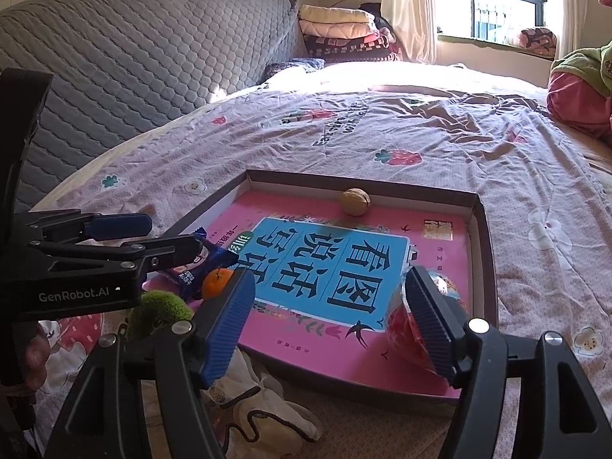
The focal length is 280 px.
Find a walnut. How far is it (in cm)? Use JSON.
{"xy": [355, 202], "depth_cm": 30.0}
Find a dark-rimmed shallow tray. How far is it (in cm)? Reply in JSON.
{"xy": [485, 244], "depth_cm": 21.9}
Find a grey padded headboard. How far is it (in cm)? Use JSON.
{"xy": [132, 55], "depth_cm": 61.3}
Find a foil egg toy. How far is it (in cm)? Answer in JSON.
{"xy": [400, 330], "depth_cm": 13.9}
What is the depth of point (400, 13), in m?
2.066
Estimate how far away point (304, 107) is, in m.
0.679
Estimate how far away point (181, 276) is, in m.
0.207
